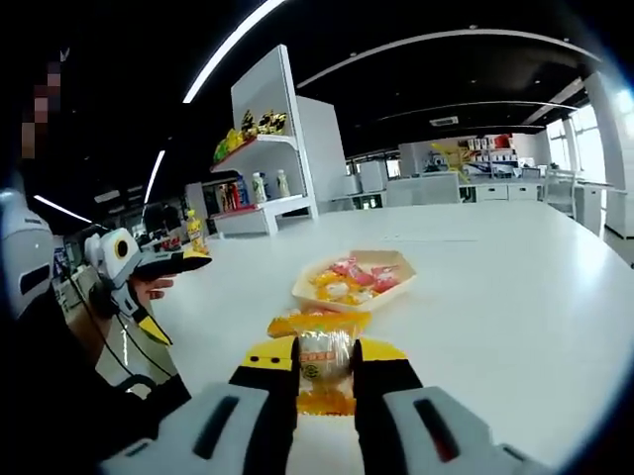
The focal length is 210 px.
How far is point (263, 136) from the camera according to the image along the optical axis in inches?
39.27

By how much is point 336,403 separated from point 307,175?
4.220 ft

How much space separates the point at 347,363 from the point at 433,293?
250 mm

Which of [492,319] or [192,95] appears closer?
[492,319]

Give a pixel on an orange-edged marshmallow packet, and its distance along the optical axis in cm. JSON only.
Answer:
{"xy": [322, 368], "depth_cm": 8.7}

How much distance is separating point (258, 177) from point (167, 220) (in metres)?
5.921

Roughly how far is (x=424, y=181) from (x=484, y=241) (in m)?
0.786

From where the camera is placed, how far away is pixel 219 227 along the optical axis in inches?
55.00

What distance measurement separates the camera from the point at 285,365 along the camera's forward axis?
7.4 centimetres

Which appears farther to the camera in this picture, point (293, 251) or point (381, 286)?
point (293, 251)

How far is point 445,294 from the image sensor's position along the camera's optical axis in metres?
0.272

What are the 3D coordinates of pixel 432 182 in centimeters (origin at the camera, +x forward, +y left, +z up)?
(105.9, -61.0, 32.2)

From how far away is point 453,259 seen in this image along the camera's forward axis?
1.220ft

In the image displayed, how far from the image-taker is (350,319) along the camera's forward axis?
0.376 ft

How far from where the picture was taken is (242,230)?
3.987 ft

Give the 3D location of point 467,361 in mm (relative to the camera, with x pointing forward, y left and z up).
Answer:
(147, -142, -125)

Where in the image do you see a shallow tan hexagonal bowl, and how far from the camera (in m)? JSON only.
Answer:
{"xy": [349, 284], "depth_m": 0.331}

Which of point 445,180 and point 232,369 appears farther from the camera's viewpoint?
point 445,180

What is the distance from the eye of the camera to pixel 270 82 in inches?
44.85
